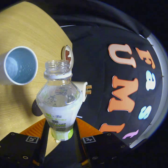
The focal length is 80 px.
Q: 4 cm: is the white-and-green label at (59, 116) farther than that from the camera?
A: yes
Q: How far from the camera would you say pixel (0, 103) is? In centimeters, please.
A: 9.9 cm
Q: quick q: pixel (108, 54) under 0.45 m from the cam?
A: no
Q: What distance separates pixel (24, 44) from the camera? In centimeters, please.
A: 17.3 cm
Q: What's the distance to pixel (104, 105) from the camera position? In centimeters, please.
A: 65.9 cm
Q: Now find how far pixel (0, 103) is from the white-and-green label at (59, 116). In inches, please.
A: 7.2 in
